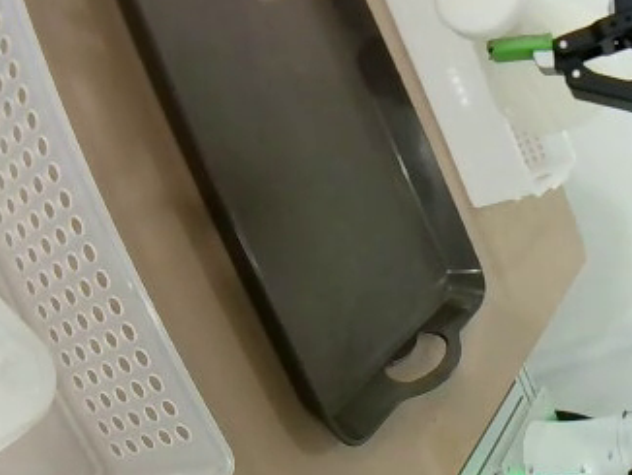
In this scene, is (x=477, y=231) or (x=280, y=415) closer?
(x=280, y=415)

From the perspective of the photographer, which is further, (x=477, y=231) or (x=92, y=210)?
(x=477, y=231)

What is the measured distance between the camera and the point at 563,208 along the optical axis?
99.1cm

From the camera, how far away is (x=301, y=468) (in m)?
0.417

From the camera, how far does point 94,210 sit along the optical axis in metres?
0.269

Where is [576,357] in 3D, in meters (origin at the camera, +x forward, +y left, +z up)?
(1.801, -0.708, -0.322)

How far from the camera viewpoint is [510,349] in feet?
2.310

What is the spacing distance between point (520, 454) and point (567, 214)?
365mm

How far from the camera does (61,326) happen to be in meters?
0.297

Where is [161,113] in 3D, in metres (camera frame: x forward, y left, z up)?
(0.422, 0.095, 0.077)

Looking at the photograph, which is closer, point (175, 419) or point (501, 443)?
point (175, 419)

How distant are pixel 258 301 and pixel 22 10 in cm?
22.6

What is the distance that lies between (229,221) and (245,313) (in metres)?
0.056

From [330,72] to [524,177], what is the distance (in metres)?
0.239

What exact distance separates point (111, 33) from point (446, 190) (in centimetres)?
33.9

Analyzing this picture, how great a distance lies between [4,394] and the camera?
0.212 metres

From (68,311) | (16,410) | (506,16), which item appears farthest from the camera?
(506,16)

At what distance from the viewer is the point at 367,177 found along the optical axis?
578 mm

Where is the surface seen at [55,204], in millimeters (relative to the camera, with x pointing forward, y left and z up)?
(277, 108, 15)

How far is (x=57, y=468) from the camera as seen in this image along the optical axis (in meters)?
0.294

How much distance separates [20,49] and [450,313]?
1.410 ft

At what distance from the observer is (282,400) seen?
42.5 centimetres

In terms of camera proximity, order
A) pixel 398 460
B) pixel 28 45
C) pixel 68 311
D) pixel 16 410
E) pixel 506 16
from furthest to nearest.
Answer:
pixel 398 460
pixel 506 16
pixel 68 311
pixel 28 45
pixel 16 410
